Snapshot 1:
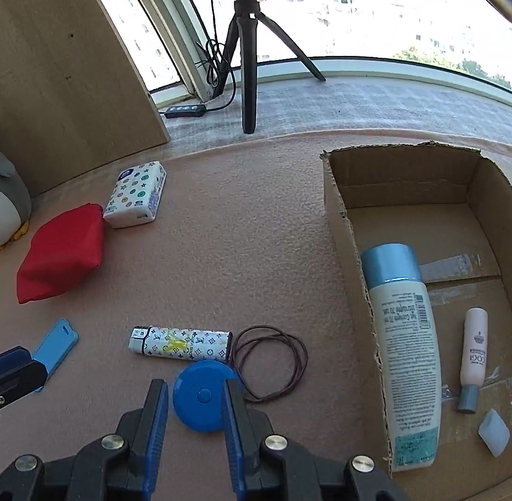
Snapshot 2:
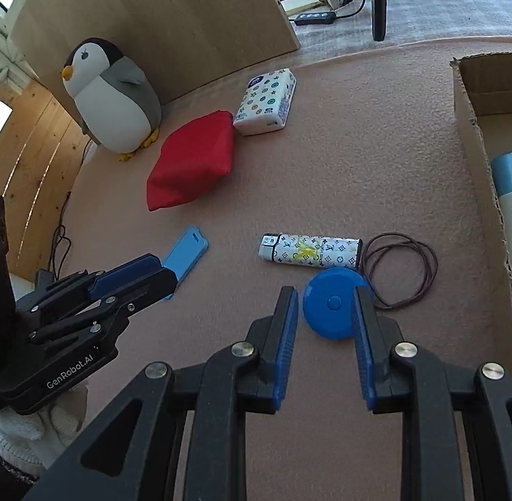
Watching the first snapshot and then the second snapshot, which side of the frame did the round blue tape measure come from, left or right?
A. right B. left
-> B
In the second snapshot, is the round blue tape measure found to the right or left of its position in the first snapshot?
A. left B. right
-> B
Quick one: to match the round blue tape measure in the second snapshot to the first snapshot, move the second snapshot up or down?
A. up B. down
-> B
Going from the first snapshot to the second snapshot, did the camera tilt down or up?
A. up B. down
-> B
